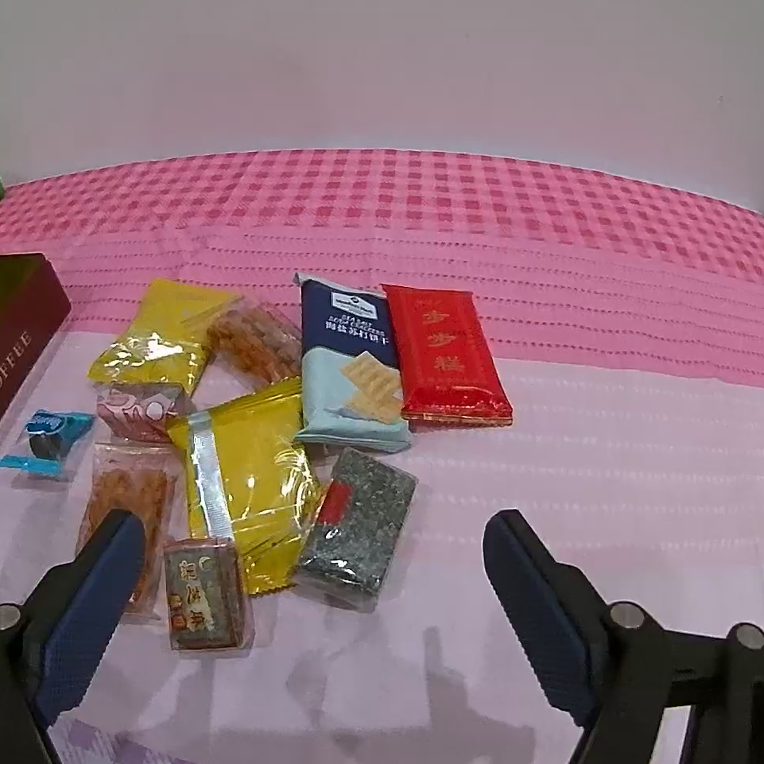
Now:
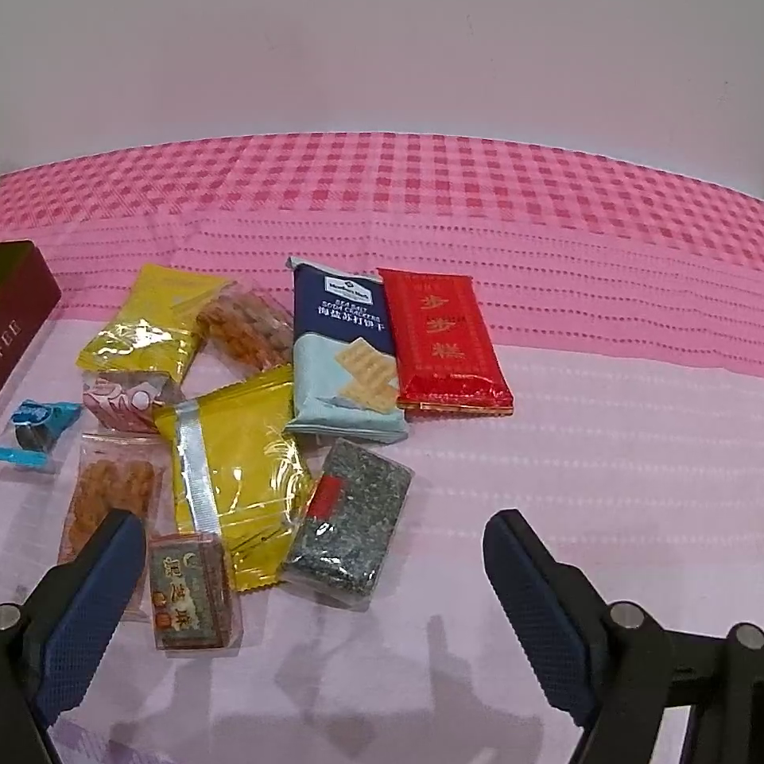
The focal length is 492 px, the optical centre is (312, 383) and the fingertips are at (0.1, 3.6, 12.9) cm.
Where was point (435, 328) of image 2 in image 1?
[436, 342]
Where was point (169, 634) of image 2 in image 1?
[184, 634]
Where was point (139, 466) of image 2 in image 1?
[152, 474]
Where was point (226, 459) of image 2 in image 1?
[238, 468]
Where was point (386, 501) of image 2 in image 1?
[392, 507]
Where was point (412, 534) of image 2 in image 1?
[415, 540]
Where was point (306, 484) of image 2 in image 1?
[315, 491]
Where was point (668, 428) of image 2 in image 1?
[661, 437]
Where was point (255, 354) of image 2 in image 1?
[264, 366]
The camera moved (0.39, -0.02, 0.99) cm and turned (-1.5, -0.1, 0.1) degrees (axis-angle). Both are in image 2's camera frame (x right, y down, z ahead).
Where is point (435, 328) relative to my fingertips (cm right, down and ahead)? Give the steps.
Match in image 1: (436, 342)
Lens distortion: small
Corrected for the turn = (436, 342) rotated by (1.5, 0.1, -0.1) degrees = (437, 329)
Parallax in x = 437 - 435 = 2 px, too small to triangulate
Depth by eye: about 25.8 cm
Right of the camera: about 6.6 cm
Down from the camera: about -2.9 cm
From the fingertips = (right, down, depth) - fingertips = (6.6, -2.9, 25.8) - (0.1, 3.6, 12.9) = (6.5, -6.5, 12.9) cm
Between the fingers? no
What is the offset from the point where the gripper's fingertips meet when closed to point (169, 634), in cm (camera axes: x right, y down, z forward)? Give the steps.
Match in image 1: (184, 634)
Lens distortion: too large to triangulate
Depth by eye: about 16.5 cm
Right of the camera: about -5.5 cm
Down from the camera: about 9.6 cm
From the fingertips = (right, down, depth) - fingertips = (-5.5, 9.6, 16.5) - (0.1, 3.6, 12.9) = (-5.6, 6.0, 3.6) cm
Between the fingers? no
